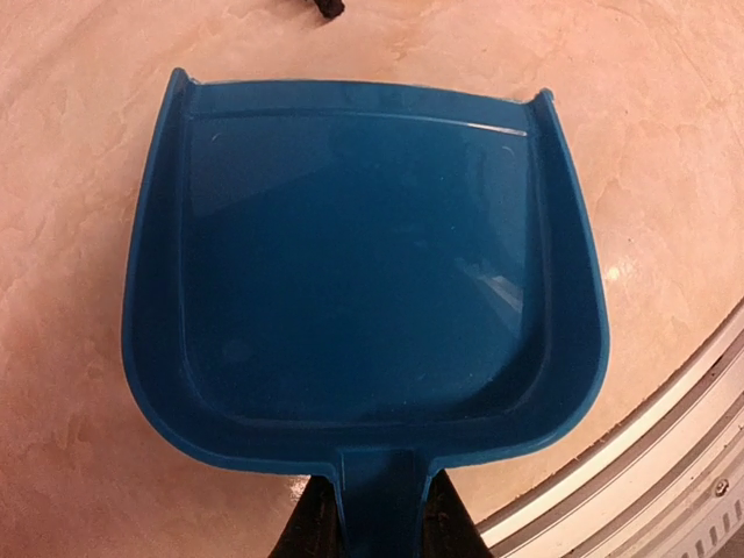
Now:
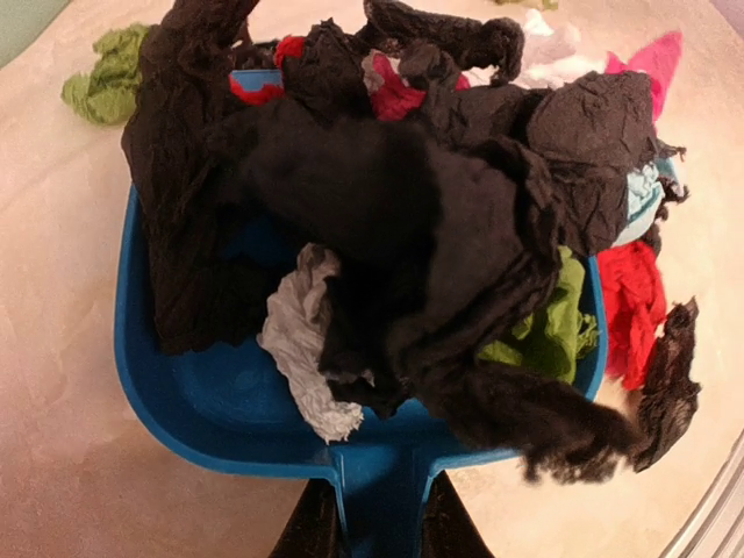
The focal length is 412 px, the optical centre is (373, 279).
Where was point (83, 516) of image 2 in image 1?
[122, 246]
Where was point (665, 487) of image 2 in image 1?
[691, 276]
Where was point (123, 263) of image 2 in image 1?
moved
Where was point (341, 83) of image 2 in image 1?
out of view
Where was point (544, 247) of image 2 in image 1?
moved
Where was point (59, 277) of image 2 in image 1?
[128, 56]
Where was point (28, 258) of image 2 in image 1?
[101, 50]
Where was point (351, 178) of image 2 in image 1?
out of view
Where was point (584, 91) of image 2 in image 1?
out of view
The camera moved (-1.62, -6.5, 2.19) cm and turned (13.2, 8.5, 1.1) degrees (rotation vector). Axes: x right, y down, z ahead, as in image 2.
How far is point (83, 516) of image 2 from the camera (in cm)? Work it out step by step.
Match in image 1: (122, 246)
Lens distortion: too large to triangulate
Depth by eye ≈ 10.4 cm
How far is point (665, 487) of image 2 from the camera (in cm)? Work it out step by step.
Match in image 1: (691, 276)
Lens distortion: too large to triangulate
Depth by eye ≈ 14.0 cm
